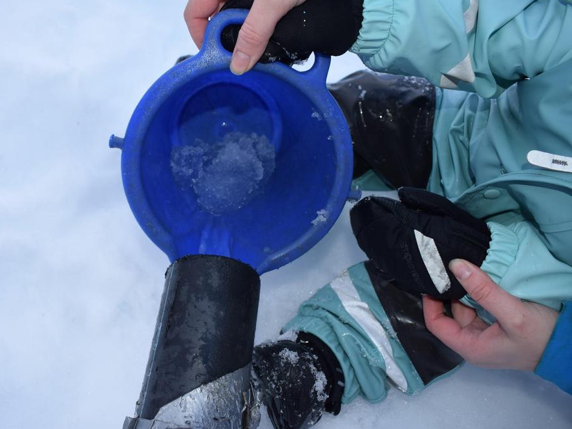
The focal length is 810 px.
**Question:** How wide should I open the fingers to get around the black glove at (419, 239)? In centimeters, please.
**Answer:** 8.2 cm

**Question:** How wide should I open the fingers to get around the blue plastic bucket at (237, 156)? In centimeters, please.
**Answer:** 21.5 cm

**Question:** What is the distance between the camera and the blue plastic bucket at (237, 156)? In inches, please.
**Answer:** 28.9 in

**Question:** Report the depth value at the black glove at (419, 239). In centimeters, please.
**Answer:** 65.6 cm

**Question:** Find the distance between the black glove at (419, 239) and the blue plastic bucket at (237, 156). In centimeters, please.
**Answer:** 18.3 cm

